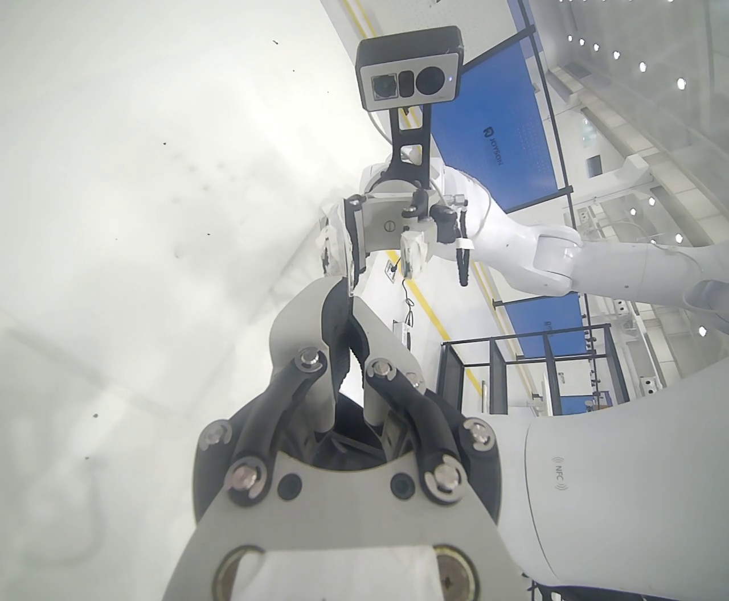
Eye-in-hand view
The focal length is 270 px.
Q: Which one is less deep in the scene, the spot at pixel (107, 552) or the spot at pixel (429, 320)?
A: The spot at pixel (107, 552)
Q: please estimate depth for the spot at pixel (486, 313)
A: 3.79 m
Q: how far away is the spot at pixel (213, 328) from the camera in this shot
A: 0.22 m
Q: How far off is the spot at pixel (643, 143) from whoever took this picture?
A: 4.03 m
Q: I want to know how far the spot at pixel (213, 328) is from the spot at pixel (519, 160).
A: 3.18 m
